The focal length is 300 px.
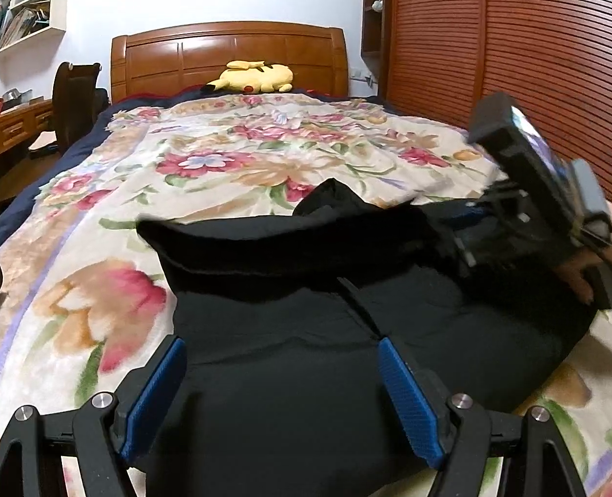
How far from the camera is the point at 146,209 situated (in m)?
0.380

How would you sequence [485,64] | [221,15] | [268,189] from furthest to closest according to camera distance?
[221,15] → [485,64] → [268,189]

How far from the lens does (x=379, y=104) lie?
149.8cm

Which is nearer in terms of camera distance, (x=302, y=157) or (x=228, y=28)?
(x=302, y=157)

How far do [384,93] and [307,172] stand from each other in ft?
4.298

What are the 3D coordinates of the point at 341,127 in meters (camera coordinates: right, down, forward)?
(0.119, -0.391, 0.922)

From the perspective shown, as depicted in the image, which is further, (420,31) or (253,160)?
(420,31)

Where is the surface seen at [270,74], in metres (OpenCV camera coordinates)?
(-0.167, -0.908, 1.382)

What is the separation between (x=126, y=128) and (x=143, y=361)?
1.127 metres

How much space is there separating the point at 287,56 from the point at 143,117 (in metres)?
0.919

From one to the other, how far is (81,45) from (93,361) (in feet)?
6.377

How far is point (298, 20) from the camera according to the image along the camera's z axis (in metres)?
1.484

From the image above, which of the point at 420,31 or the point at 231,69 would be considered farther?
the point at 231,69

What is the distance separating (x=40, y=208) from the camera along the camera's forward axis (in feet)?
1.323

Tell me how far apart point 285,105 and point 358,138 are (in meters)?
0.642

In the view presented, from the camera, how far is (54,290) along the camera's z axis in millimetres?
232

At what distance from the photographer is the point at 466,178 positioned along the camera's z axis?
59.4 centimetres

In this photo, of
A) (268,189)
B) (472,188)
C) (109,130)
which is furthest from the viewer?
(109,130)

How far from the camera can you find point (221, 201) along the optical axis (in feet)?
1.369

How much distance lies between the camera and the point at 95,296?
0.767ft

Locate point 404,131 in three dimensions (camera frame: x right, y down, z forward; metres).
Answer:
(0.334, -0.391, 0.928)

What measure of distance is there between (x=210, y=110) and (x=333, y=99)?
72.2 cm

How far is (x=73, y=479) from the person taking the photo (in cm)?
9.7
